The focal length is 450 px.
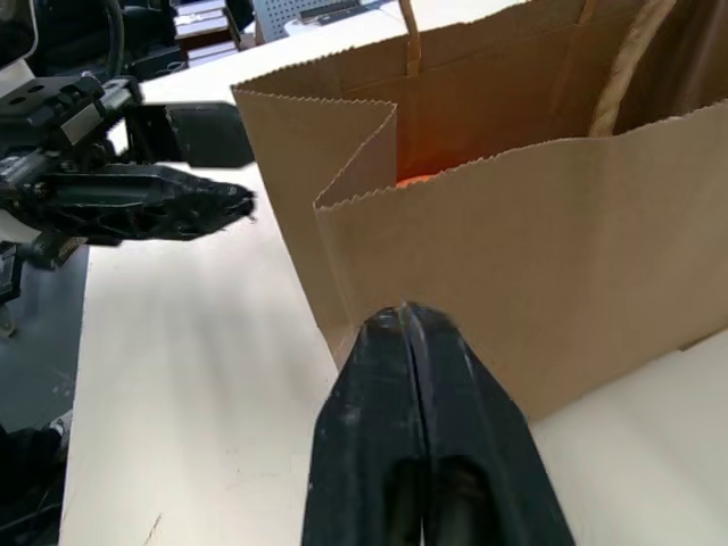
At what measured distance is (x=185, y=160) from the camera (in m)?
0.21

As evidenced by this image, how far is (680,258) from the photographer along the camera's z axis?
15.7 centimetres

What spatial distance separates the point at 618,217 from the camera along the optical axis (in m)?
0.13

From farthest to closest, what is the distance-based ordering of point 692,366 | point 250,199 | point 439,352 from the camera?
point 692,366
point 250,199
point 439,352

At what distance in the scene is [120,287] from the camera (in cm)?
31.6

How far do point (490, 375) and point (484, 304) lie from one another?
0.218 ft

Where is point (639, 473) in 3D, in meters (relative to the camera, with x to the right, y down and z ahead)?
(0.117, 0.082, 0.183)

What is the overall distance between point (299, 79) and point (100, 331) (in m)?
0.22

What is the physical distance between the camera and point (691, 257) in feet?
0.52

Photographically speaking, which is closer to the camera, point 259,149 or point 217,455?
point 259,149

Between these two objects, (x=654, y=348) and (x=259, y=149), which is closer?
(x=259, y=149)

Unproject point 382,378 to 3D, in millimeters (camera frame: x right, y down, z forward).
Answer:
(4, 15, 67)

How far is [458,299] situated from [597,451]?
11.8 centimetres

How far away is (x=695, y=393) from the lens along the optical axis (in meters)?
0.20

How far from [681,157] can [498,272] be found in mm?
62

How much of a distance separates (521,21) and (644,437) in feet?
0.65

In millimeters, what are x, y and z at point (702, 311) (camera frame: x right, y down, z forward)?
(150, 15, 192)

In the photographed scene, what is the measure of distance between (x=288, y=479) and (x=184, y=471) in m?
0.05

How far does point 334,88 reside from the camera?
0.19 metres

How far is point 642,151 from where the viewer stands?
12.2cm

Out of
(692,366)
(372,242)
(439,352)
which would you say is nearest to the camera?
(439,352)

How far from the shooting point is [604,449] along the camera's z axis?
190 millimetres

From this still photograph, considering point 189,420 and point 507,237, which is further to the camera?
point 189,420
